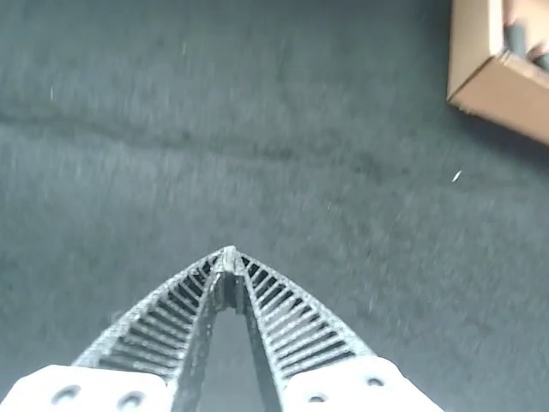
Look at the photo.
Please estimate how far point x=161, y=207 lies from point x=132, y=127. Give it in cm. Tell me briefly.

About 4 centimetres.

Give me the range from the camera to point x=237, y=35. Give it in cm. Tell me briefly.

Depth: 23 centimetres.

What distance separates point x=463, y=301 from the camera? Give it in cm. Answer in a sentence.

It's about 20 centimetres away.

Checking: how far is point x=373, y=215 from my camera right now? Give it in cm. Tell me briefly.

Close to 20 centimetres.

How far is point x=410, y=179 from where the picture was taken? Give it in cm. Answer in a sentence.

Its depth is about 22 centimetres.

